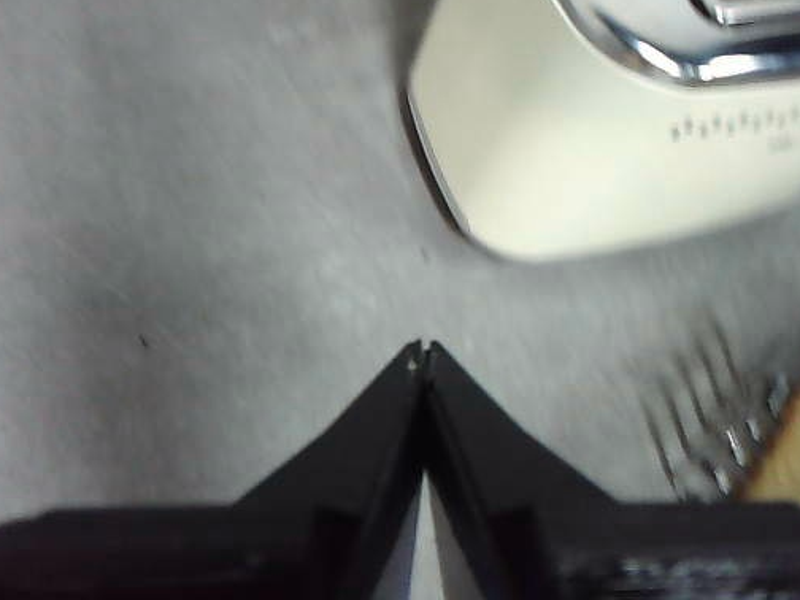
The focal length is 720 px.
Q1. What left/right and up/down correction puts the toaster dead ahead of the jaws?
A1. Right 8.7 cm and up 4.5 cm.

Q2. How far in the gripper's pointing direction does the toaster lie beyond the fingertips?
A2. 15.6 cm.

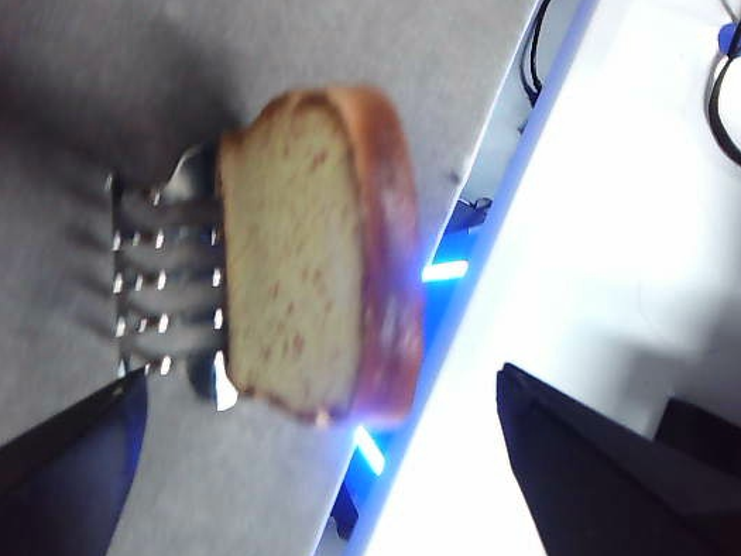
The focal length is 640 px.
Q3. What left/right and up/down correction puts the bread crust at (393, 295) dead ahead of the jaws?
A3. Right 1.7 cm and up 0.4 cm.

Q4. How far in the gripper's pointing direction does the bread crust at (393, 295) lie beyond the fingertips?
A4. 4.6 cm.

